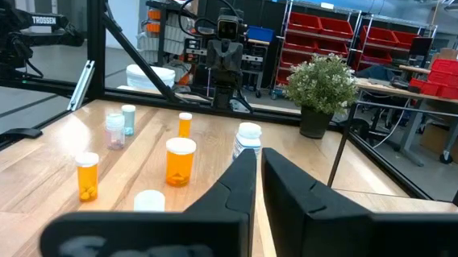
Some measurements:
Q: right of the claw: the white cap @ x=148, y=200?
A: no
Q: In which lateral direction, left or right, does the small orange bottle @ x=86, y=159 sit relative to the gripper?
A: left
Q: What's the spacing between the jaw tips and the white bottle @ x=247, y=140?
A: 0.355 m
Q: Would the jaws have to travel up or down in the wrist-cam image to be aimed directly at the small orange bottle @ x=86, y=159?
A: down
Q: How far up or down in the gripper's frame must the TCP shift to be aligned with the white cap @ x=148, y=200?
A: down by 0.128 m
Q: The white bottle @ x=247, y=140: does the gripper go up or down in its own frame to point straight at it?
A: down
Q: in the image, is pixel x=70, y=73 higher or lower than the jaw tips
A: higher
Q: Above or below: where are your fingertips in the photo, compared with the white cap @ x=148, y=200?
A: above
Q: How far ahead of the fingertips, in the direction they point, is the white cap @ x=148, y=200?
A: 0.130 m
